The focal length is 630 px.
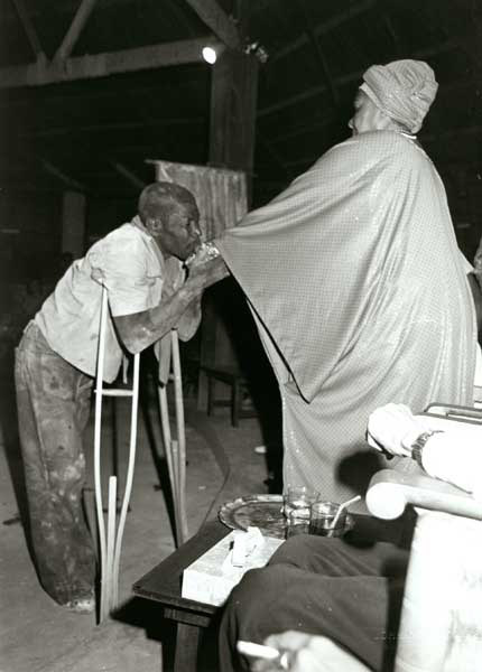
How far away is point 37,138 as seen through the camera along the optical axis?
38.4 ft

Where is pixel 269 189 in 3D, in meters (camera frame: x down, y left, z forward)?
(-2.74, -0.53, 11.73)

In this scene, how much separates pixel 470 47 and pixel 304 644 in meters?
4.75

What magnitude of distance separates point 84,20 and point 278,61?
2870 millimetres

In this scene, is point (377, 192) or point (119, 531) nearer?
point (377, 192)

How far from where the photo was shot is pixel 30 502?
3.23 meters

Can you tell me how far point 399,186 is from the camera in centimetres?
244

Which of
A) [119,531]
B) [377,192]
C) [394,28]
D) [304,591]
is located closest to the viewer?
[304,591]

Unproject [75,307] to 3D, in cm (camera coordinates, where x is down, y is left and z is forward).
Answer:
(-14, 82, 311)

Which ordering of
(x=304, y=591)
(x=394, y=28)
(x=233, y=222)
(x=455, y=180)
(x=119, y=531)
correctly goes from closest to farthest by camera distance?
(x=304, y=591), (x=119, y=531), (x=233, y=222), (x=394, y=28), (x=455, y=180)

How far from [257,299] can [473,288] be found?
121 cm

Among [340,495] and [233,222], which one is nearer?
[340,495]

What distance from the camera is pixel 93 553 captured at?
10.9 ft

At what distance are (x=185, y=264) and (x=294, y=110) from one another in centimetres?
691

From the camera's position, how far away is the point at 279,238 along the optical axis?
2.54 meters

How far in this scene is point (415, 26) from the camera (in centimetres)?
656

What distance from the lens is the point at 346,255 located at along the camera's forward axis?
247 centimetres

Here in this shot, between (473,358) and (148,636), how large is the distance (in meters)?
1.80

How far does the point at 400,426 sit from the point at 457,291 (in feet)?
4.60

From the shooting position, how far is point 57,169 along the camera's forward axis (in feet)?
41.1

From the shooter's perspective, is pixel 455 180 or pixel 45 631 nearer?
pixel 45 631

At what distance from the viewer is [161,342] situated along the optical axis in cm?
327

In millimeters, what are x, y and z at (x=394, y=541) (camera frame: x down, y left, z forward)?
(728, -542, 2219)
